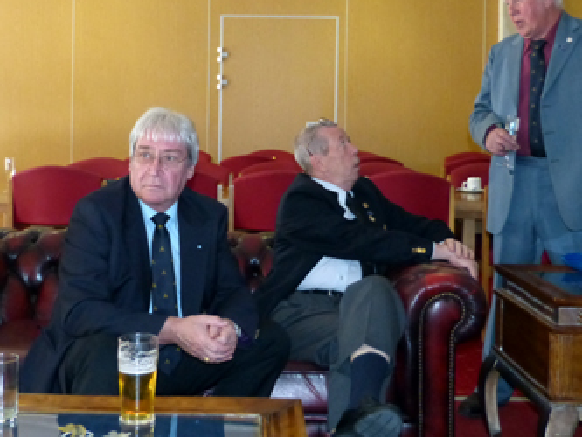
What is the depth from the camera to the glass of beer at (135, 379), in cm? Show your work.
Edge pixels: (138, 332), (138, 426)
Actual span across the line of sight ≈ 20.8 cm
Span in pixels = 426 - 332 = 94 px
Focal length ≈ 870 px
Depth = focal length × actual span / span in pixels = 870 × 20.8 / 94 = 192.5 cm
